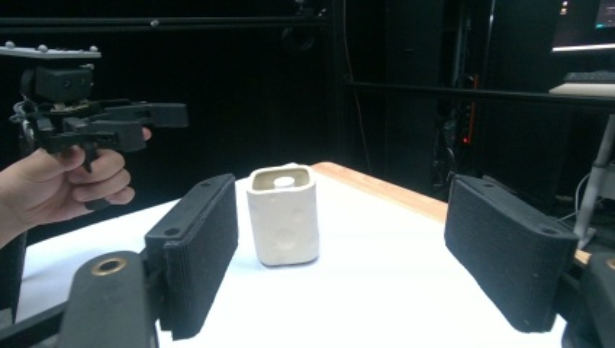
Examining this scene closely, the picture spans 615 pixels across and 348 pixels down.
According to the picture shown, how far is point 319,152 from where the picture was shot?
1.713 metres

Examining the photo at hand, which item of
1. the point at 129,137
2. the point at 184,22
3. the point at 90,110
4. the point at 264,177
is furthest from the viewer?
the point at 184,22

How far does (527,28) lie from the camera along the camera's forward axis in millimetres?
1687

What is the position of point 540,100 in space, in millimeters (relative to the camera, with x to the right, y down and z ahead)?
(696, -218, 934)

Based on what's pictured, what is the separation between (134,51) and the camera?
3.432 ft

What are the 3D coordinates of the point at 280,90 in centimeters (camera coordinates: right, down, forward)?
(-12.4, -38.7, 146.7)

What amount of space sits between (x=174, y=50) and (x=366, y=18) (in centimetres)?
87.3

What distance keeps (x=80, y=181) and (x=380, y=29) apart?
1.447m

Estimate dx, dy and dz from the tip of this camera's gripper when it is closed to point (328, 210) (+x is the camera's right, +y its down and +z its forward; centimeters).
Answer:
(2.7, 5.6, 41.9)

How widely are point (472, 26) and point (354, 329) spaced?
2.144 metres

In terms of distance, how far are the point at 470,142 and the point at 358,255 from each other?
199.4 centimetres

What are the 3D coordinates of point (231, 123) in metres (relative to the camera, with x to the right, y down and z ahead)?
(-0.326, -0.214, 1.354)

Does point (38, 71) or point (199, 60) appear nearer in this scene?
point (38, 71)

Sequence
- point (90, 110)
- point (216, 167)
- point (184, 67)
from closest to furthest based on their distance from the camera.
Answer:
point (90, 110), point (184, 67), point (216, 167)

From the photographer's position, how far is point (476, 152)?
2111 mm

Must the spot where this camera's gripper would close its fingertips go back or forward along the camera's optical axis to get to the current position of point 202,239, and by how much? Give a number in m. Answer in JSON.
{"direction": "back", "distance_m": 0.036}

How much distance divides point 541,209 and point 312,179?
1.734 metres

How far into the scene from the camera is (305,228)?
37.5cm

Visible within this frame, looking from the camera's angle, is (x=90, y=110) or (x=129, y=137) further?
(x=90, y=110)

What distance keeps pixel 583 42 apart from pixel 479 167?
1.032m

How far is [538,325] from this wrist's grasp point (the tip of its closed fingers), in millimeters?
67

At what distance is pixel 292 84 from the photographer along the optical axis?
4.927 ft

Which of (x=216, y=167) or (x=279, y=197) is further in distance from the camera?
(x=216, y=167)

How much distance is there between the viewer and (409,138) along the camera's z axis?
65.62 inches

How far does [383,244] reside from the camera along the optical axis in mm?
432

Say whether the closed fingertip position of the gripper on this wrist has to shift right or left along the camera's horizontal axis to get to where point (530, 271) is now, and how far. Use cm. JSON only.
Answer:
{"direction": "right", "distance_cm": 3.3}

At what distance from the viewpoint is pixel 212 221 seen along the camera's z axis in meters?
0.083
